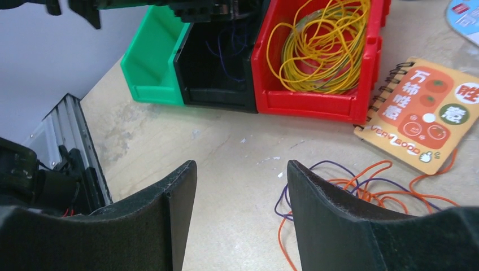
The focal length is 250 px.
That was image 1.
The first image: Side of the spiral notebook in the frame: right.
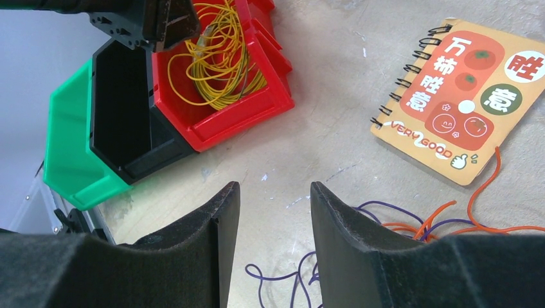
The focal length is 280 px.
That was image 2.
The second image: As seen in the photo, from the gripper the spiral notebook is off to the right.
